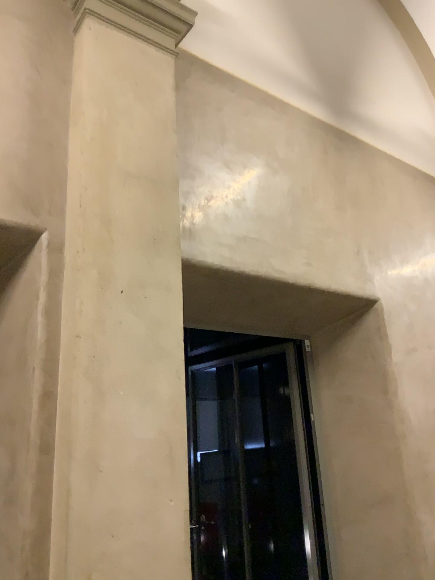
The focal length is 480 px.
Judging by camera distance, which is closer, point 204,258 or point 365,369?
point 204,258

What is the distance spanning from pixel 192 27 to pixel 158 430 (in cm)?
270

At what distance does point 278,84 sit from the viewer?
3736 mm

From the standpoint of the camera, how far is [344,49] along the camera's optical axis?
4613 mm

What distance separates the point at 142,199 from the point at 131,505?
1391 mm

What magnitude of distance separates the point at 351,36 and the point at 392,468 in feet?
13.3

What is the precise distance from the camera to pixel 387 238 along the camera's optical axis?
13.3 feet

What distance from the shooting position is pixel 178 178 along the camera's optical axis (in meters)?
2.84

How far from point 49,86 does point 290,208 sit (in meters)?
1.73

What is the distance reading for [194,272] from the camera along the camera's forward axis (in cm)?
279

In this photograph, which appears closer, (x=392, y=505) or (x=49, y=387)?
(x=49, y=387)

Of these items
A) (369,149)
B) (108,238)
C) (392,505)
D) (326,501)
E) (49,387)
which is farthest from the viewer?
(369,149)

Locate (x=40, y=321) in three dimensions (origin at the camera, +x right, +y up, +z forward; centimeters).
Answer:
(-78, -17, 214)

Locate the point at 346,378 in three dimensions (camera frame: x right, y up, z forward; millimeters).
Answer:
(1014, -737, 3742)

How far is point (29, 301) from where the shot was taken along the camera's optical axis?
2219mm

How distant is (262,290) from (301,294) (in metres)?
0.34

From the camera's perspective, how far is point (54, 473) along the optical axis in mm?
1889

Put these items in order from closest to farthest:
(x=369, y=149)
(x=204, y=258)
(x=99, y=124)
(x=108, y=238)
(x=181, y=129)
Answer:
(x=108, y=238) → (x=99, y=124) → (x=204, y=258) → (x=181, y=129) → (x=369, y=149)

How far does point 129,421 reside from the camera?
2.02 meters

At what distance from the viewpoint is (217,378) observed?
4660mm

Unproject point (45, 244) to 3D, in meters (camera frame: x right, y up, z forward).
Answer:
(-0.80, 0.18, 2.24)

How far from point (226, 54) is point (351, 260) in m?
1.77

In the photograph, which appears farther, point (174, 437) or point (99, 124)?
point (99, 124)
